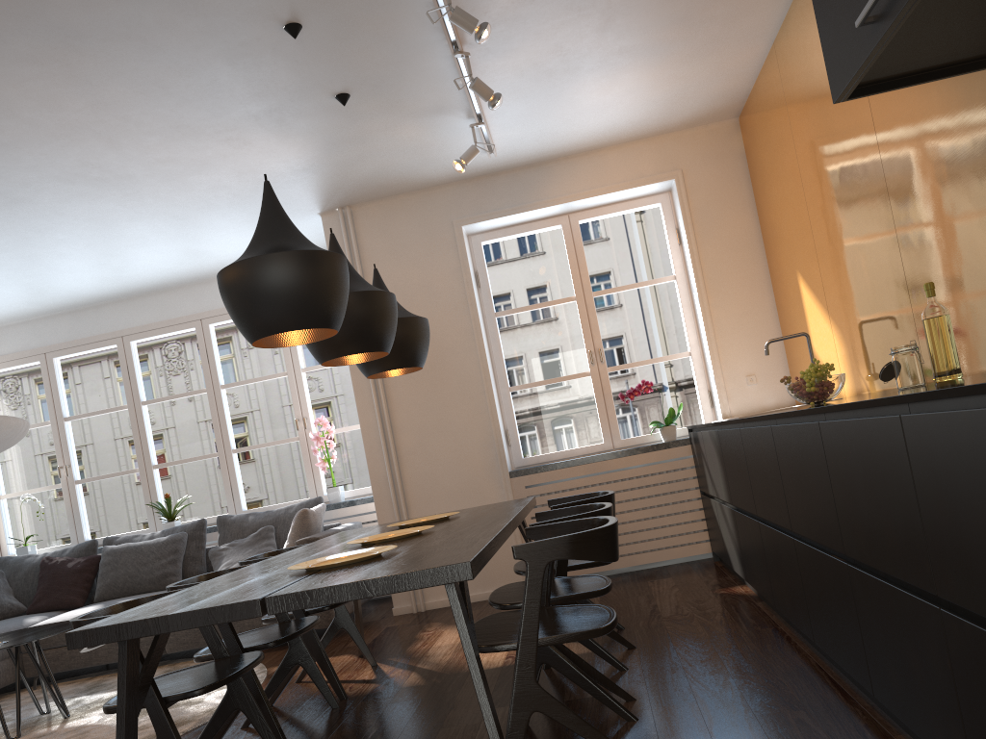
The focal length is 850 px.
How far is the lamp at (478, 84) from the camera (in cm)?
390.0
